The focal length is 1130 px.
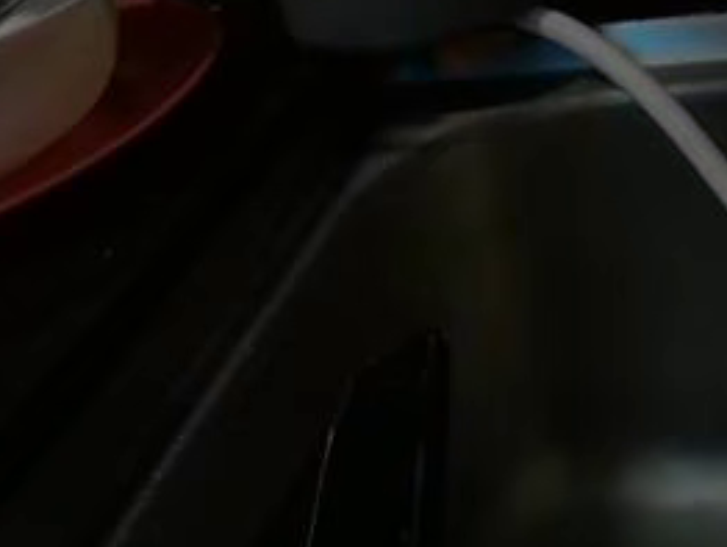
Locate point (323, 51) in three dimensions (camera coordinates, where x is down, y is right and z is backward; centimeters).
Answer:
(-8.3, -1.4, -41.3)

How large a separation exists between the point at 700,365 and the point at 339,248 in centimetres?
16.6

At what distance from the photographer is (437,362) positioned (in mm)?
103

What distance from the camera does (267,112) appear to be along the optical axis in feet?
1.256

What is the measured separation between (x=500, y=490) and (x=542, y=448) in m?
0.024

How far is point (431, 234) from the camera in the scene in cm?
40.4

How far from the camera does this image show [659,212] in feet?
1.360

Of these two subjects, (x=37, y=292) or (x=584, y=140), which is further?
(x=584, y=140)

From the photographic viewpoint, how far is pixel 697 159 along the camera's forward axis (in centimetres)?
39.7

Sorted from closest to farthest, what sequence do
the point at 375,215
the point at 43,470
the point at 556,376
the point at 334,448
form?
the point at 334,448, the point at 43,470, the point at 375,215, the point at 556,376

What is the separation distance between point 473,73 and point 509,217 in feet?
0.191

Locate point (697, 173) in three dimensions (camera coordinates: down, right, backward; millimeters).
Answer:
(-38, 125, -405)

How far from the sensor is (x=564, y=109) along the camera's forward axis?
1.346 ft

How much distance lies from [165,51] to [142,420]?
0.157 metres

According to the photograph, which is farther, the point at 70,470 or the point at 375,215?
the point at 375,215

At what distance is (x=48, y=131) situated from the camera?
0.355 meters

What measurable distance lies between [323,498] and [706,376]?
1.280 ft

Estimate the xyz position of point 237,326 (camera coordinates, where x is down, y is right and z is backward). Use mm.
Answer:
(14, -35, -328)

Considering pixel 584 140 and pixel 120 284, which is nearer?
pixel 120 284

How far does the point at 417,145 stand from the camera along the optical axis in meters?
0.409

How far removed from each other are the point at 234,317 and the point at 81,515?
8.0 cm

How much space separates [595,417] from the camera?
0.462 metres

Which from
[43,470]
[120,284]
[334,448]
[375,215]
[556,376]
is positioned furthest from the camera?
[556,376]
